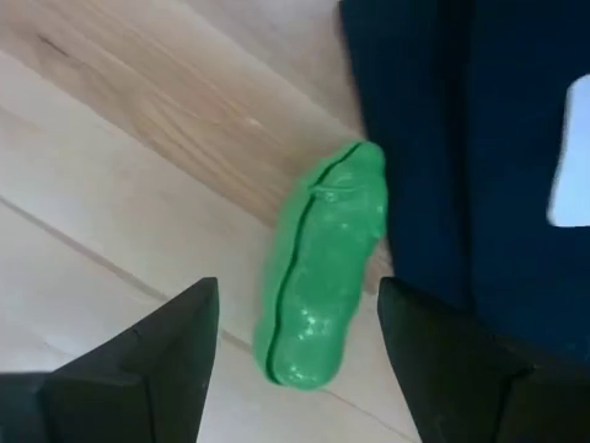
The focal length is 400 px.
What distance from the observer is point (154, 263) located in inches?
5.67

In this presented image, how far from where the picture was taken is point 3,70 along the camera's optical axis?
0.120 m

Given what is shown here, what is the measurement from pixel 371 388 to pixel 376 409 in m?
0.011

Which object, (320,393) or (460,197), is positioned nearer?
(460,197)

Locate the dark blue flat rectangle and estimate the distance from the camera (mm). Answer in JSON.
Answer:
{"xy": [507, 148], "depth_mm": 136}

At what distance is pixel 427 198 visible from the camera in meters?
0.143

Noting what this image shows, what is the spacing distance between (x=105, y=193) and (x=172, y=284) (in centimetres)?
4.1

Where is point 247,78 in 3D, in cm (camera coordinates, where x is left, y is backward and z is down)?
(1.6, -13.0, -4.7)

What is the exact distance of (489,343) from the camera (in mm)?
71

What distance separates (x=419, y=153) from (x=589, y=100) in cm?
5.4

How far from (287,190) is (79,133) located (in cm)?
7.3

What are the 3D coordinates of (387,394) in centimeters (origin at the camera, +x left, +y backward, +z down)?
(-3.9, -17.1, 7.3)

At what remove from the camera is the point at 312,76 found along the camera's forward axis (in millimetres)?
132

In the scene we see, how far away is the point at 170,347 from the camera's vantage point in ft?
0.215

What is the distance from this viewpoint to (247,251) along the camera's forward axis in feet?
0.481

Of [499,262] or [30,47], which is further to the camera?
[499,262]

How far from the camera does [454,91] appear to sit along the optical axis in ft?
0.424

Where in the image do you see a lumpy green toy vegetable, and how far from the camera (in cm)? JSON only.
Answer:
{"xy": [318, 266], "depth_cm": 12.0}

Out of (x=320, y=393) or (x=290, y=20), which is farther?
(x=320, y=393)
